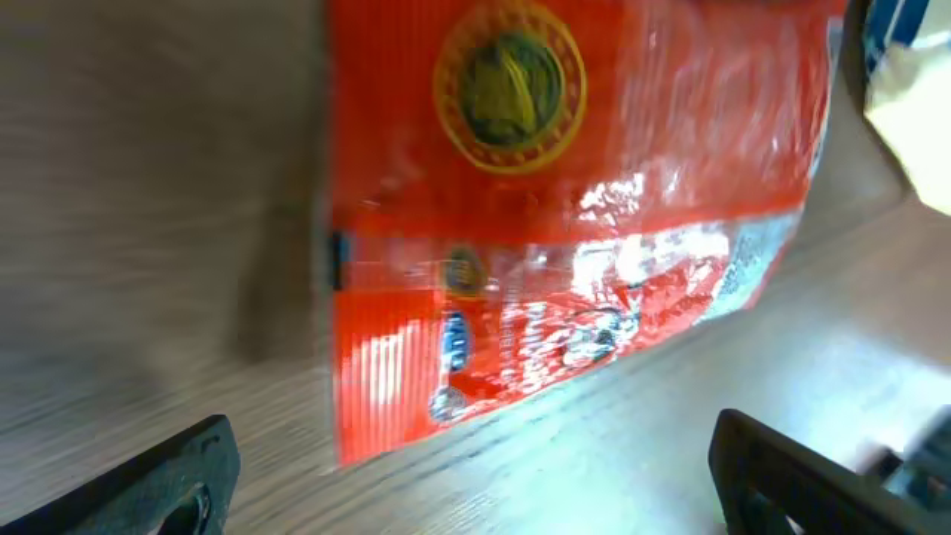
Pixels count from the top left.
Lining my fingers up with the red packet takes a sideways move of 23 millimetres to the right.
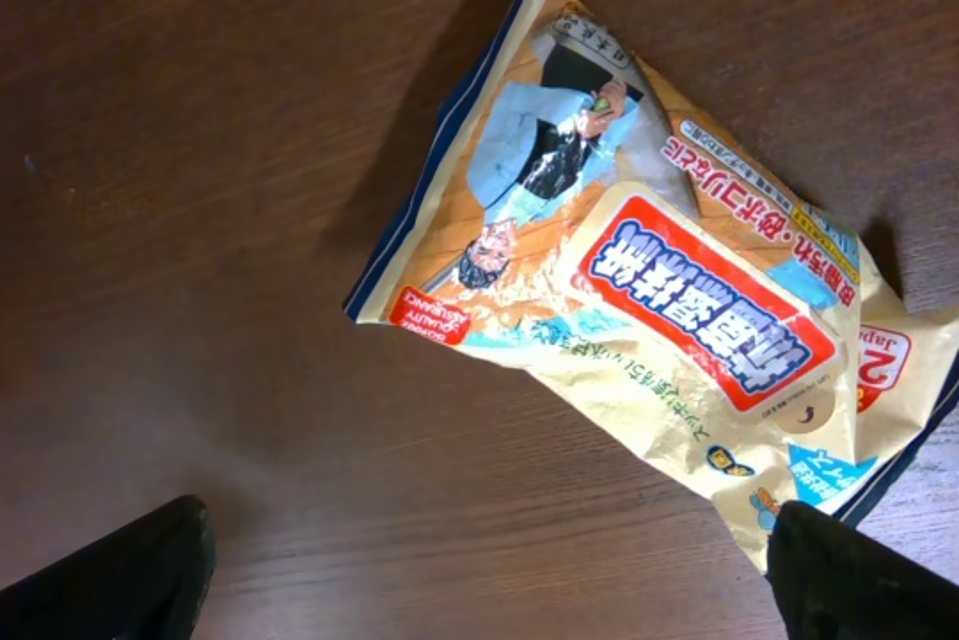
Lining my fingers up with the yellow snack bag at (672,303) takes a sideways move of 58 millimetres to the right.
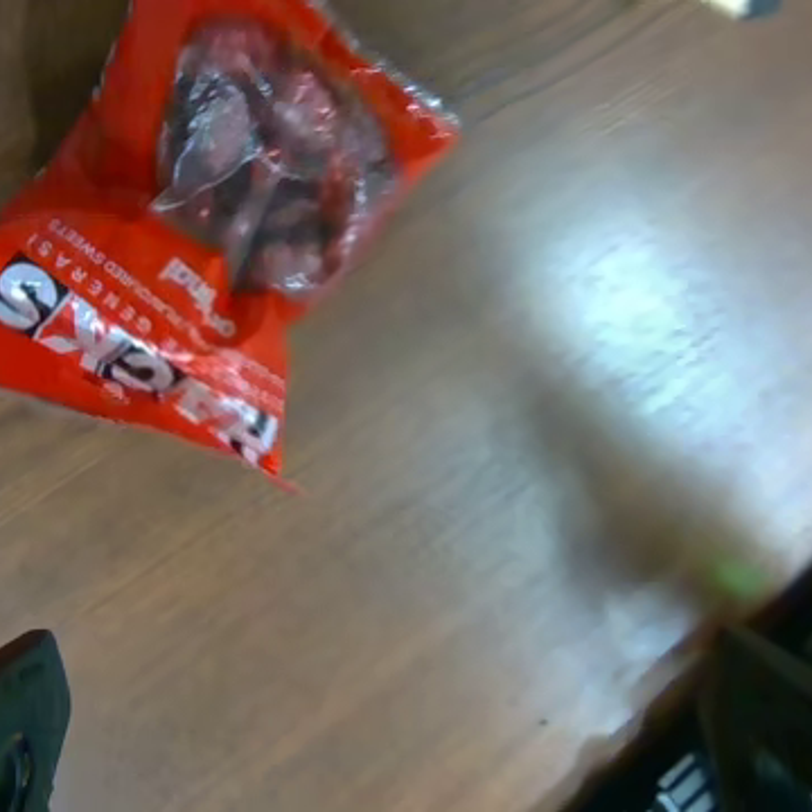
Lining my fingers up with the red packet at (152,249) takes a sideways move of 63 millimetres to the left.
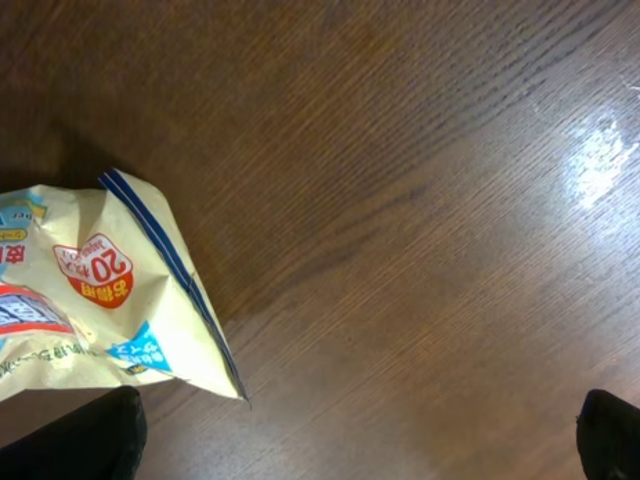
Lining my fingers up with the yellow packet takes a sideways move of 123 millimetres to the left.
